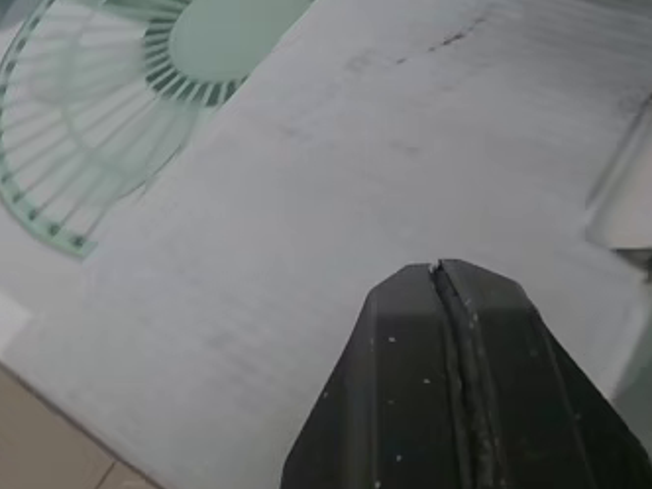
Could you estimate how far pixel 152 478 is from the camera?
108 mm

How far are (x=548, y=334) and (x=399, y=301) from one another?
0.69 inches

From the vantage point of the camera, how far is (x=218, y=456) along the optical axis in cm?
10.5

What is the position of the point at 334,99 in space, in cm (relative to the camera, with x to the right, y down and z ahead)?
(0.2, -2.5, 13.5)

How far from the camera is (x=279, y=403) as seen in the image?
0.351 ft

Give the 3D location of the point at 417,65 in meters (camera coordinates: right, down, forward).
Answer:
(0.016, -0.031, 0.135)

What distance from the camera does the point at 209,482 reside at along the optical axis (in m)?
0.10

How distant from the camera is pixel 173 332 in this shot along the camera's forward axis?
118 millimetres

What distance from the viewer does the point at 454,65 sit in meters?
0.13

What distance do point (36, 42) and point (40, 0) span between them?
1.5cm

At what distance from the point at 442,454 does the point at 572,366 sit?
0.059 feet

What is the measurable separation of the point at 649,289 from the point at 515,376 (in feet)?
0.13

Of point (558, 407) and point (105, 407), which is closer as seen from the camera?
point (558, 407)

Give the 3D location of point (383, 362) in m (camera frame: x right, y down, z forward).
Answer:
(0.006, 0.011, 0.073)

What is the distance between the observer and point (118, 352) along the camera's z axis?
0.389 ft

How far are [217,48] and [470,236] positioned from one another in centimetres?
7.4

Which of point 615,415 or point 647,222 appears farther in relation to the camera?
point 647,222

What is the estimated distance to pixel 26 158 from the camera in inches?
6.23

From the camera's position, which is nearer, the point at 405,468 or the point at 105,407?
the point at 405,468

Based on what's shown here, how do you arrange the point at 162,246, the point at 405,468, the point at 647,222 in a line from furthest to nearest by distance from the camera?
the point at 162,246 > the point at 647,222 > the point at 405,468

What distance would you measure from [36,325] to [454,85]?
0.08m

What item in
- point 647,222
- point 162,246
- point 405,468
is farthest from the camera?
point 162,246

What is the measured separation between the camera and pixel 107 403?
115 mm
